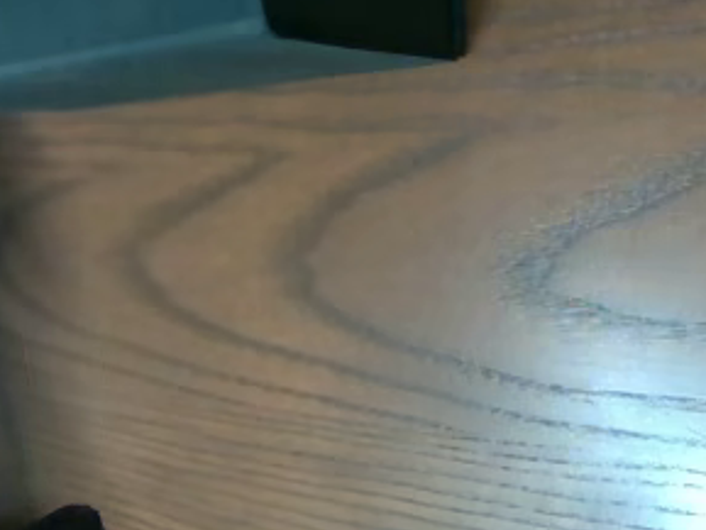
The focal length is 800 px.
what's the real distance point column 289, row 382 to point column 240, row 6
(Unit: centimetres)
16.3
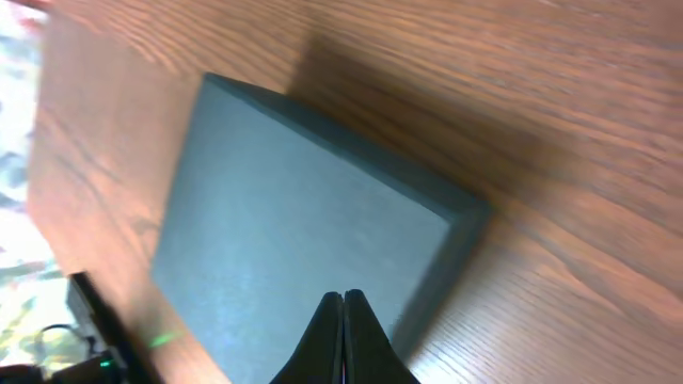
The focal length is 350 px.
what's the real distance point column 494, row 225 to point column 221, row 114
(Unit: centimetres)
19.0
